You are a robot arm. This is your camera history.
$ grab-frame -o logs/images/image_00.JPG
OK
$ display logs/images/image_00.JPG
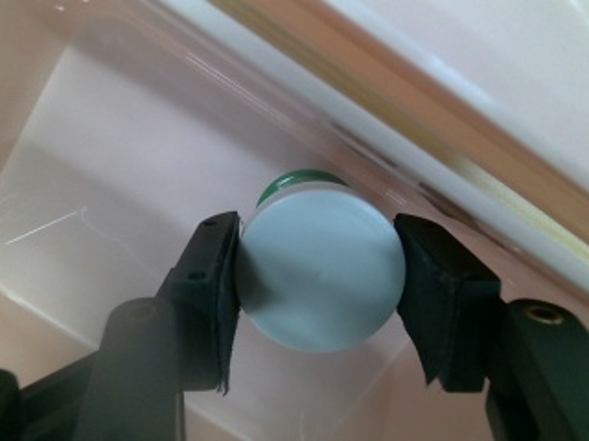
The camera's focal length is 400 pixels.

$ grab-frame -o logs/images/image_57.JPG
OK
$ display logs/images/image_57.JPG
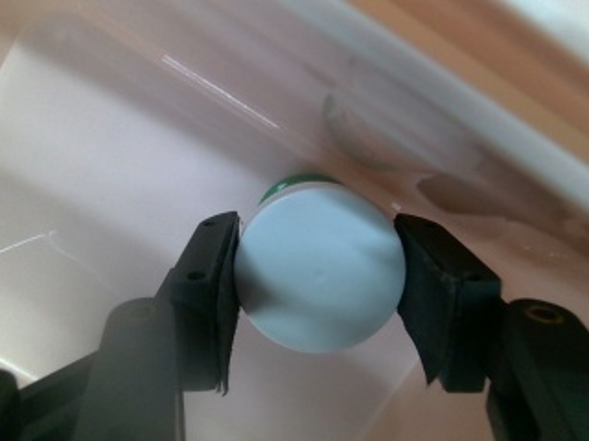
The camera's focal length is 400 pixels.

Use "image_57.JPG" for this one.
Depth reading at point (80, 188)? I'd say 0.158 meters.
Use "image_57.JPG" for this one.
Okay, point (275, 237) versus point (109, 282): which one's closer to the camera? Point (275, 237) is closest.
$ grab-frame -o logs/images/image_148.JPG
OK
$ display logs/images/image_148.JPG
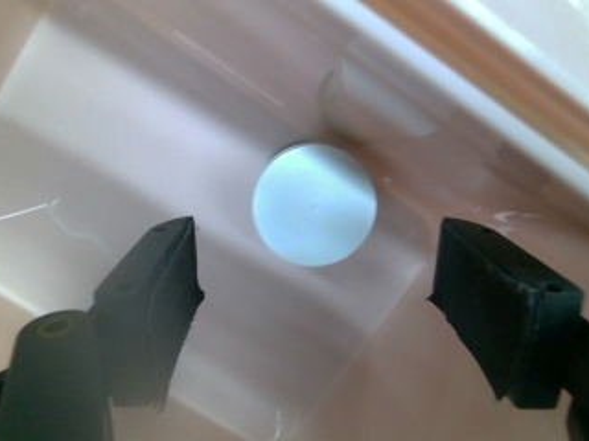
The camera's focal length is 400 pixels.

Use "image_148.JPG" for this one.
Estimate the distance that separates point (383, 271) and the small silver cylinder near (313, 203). The distance is about 0.078 meters.
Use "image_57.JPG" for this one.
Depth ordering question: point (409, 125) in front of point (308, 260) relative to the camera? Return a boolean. False
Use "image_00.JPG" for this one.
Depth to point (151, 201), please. Estimated at 0.184 meters.
